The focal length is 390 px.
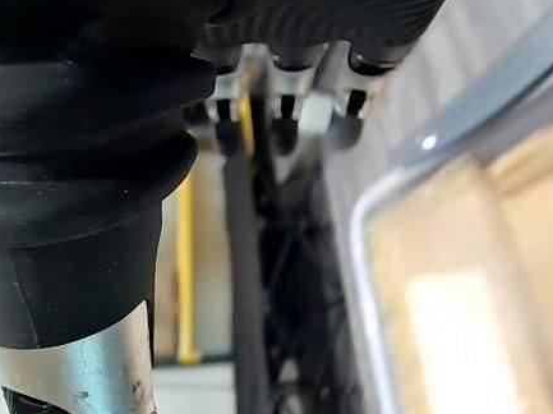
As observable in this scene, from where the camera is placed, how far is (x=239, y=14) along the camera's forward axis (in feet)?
0.24

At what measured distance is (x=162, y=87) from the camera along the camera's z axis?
0.06 meters

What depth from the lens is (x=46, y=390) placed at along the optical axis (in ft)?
0.26

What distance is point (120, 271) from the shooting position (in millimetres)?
76

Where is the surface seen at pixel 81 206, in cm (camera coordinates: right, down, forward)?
(-3.1, 0.0, 5.8)

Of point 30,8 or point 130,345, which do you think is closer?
point 30,8

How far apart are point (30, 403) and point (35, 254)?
0.04 meters

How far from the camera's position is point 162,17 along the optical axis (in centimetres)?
5.8

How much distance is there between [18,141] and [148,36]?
2.5 centimetres

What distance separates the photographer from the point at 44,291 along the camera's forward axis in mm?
68

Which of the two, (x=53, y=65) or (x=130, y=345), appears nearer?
(x=53, y=65)

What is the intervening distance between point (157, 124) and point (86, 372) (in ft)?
0.19

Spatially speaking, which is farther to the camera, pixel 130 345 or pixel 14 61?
pixel 130 345

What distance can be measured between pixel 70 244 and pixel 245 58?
11.4cm

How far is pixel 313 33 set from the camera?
10.3 centimetres

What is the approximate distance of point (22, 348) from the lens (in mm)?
73

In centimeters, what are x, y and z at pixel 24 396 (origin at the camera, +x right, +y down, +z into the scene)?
(-5.5, 4.2, 8.0)

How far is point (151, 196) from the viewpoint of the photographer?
0.07 metres

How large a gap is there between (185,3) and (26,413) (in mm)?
92

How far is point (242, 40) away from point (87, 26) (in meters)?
0.06

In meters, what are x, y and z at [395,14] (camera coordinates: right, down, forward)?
(0.029, -0.047, 0.096)
